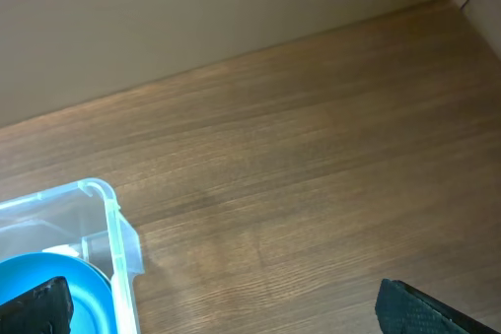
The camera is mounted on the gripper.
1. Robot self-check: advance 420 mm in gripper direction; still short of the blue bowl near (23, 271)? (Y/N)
N
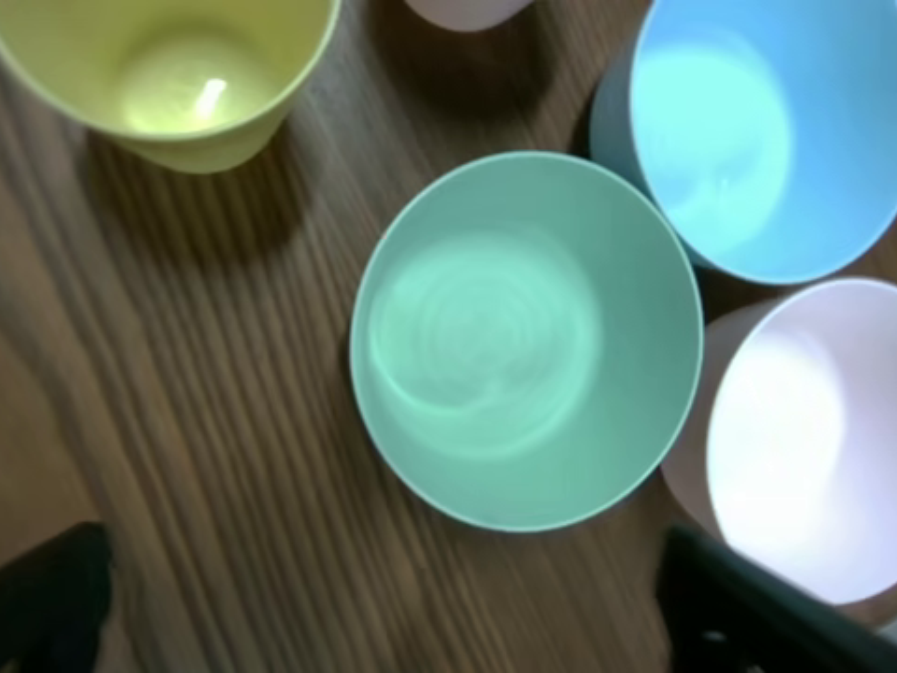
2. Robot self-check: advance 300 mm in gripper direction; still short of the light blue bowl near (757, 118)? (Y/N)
N
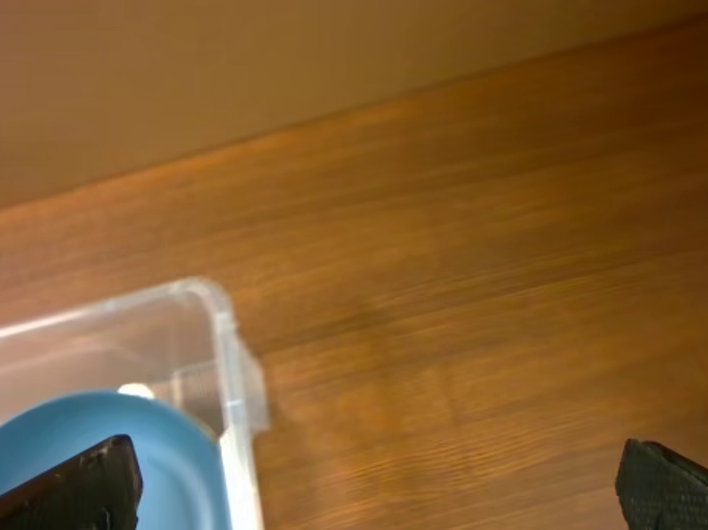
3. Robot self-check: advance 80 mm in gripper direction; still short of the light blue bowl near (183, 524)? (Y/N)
Y
